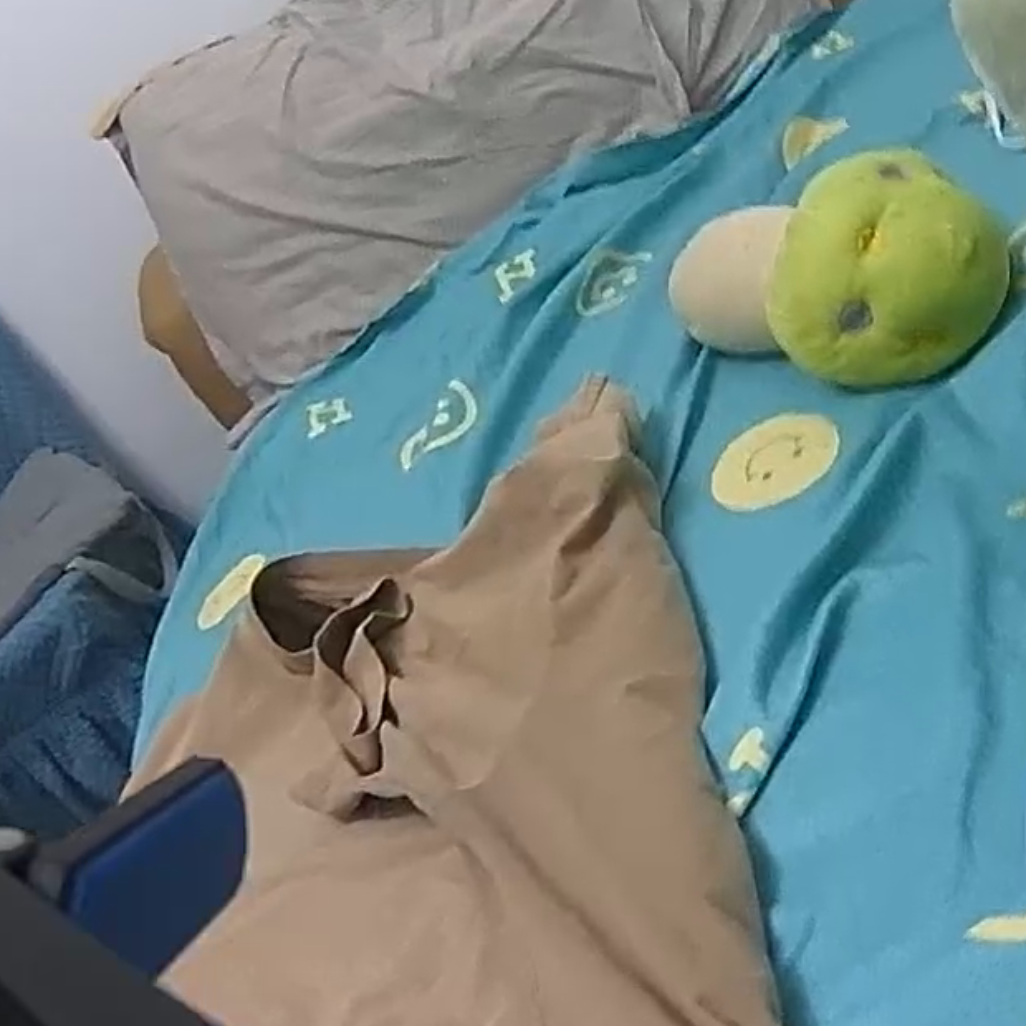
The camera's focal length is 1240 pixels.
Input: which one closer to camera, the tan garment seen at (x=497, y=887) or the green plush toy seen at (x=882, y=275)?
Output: The closer one is the tan garment.
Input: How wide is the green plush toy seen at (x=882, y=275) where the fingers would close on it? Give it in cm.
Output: About 10.6 centimeters.
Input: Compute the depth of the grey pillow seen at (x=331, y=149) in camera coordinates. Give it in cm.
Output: It's about 111.9 centimeters away.
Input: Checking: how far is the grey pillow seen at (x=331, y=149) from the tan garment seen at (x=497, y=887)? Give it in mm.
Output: 857 millimeters
